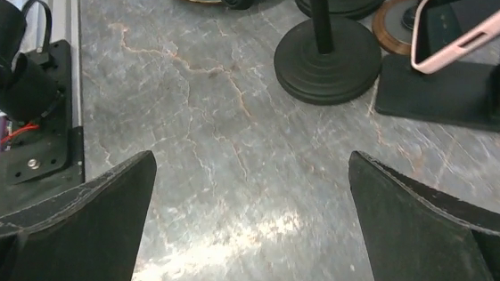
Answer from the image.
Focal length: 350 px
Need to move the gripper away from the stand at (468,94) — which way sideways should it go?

left

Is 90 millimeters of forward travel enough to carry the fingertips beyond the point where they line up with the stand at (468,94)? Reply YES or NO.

NO

